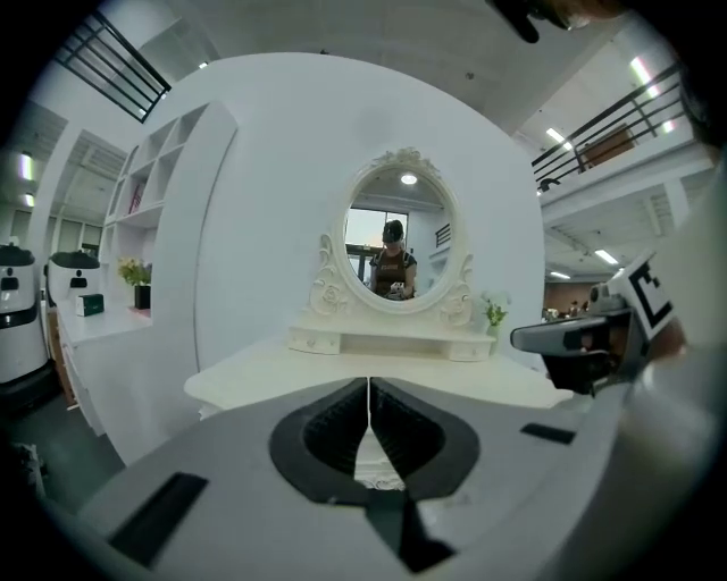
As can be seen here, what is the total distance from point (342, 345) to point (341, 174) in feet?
2.335

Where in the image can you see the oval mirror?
(399,245)

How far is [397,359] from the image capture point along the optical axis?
21.60 inches

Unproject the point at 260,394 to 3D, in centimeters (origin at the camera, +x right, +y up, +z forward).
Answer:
(-21.2, -21.1, 28.1)

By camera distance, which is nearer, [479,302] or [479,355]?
[479,355]

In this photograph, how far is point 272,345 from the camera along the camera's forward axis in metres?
0.540

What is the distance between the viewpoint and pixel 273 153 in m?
0.665

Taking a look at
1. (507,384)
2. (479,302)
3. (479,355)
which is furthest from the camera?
(479,302)

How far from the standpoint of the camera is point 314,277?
2.200 feet

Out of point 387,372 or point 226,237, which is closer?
point 387,372

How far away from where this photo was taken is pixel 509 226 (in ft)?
2.251

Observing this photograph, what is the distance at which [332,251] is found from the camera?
63.4 cm

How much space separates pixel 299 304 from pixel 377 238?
0.423m

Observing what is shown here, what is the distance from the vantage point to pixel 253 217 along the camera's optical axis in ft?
2.192

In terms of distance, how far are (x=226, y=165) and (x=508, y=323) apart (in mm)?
1718

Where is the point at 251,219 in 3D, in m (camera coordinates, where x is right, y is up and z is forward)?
(-0.524, 0.327, 0.668)

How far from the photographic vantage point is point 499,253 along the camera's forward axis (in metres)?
0.682

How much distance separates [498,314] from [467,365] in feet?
0.827
